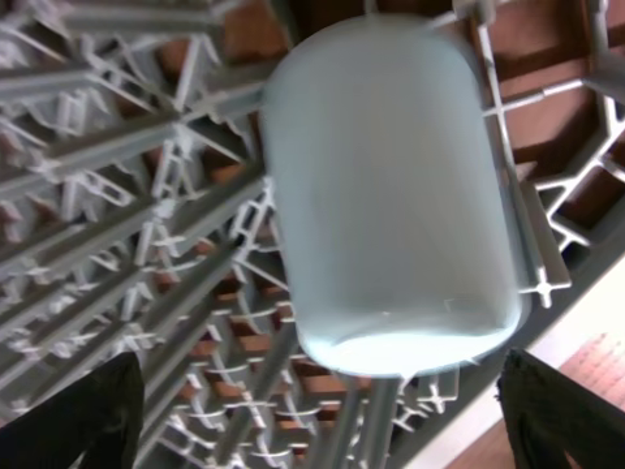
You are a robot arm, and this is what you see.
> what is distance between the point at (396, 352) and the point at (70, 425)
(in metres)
0.070 m.
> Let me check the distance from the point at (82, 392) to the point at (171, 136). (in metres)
0.154 m.
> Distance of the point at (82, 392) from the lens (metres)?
0.081 m.
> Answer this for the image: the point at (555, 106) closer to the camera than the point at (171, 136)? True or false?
True.
